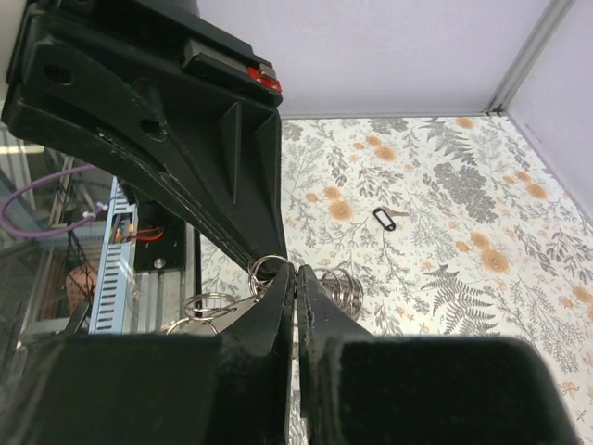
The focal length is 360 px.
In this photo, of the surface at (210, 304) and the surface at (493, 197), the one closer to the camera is the surface at (210, 304).
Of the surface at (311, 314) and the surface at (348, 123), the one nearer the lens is the surface at (311, 314).
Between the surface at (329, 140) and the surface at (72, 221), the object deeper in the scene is the surface at (329, 140).
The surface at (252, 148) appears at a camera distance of 18.0 cm.
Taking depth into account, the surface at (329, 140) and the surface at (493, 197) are 32.9 cm apart.
